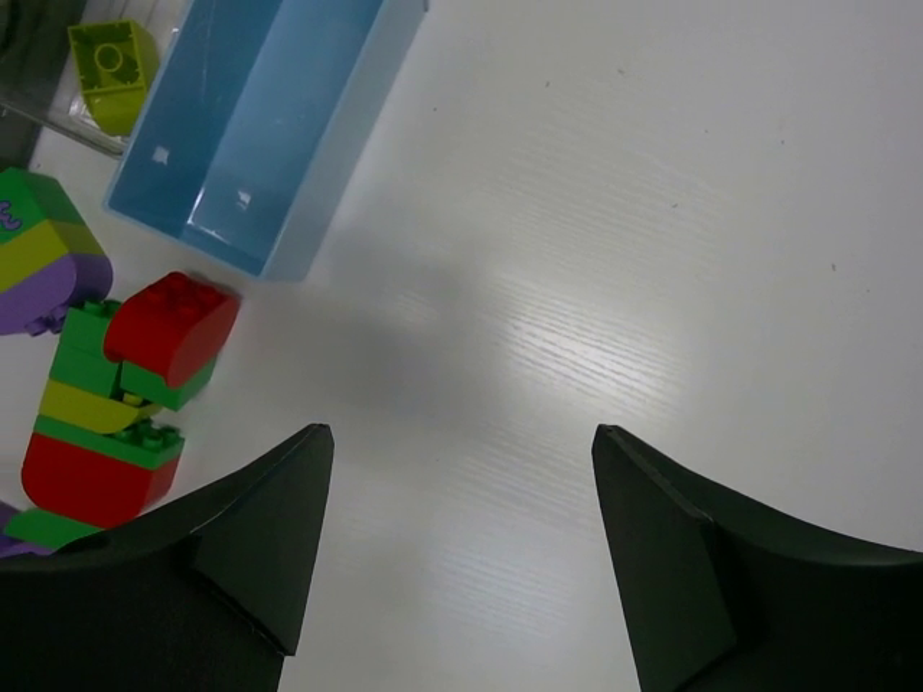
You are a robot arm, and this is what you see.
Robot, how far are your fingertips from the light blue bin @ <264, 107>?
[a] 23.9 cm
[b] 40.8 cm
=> [a] 23.9 cm
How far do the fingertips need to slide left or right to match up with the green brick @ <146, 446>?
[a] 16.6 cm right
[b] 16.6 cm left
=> [b] 16.6 cm left
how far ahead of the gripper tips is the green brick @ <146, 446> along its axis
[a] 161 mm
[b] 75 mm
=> [b] 75 mm
